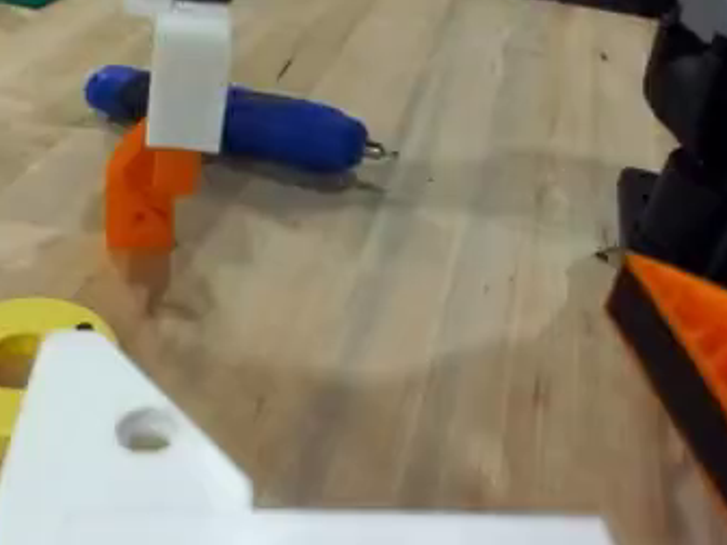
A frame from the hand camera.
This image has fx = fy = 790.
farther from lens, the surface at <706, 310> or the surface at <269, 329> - the surface at <269, 329>
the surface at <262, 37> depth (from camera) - 73.0 cm
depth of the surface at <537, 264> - 50.7 cm
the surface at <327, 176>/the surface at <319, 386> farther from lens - the surface at <327, 176>
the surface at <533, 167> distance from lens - 60.6 cm
